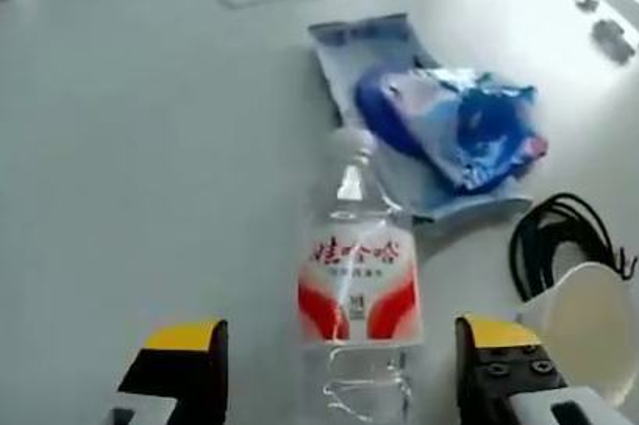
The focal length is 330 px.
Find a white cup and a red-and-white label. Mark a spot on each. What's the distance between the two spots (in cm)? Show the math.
White cup: at (583, 321), depth ~ 11.4 cm
Red-and-white label: at (356, 289), depth ~ 11.9 cm
Offset across the image ~ 11.3 cm
Depth offset = 11.9 - 11.4 = 0.5 cm
Straight-line distance = sqrt(offset across the image**2 + depth offset**2) = sqrt(11.3**2 + 0.5**2) = 11.3 cm
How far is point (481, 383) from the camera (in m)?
0.060
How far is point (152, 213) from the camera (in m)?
0.178
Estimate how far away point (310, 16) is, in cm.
32.3
